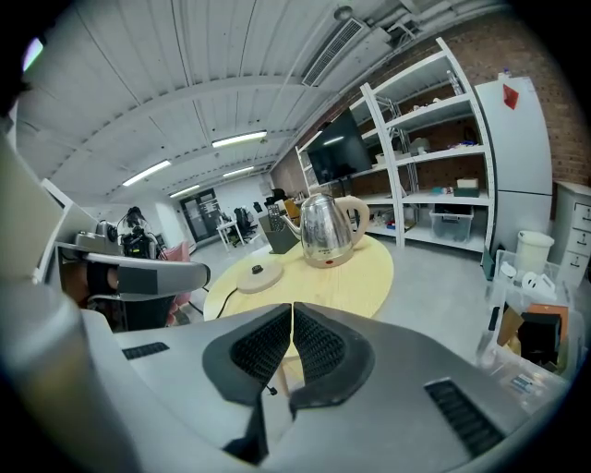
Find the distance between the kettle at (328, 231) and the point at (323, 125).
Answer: I get 2.05 m.
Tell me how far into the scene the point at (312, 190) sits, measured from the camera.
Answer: 3.91 m.
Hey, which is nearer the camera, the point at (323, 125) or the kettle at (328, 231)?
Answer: The kettle at (328, 231) sits closer.
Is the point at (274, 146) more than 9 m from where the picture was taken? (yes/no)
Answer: no
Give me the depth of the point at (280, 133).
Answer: The camera is 3.59 m from the point at (280, 133).
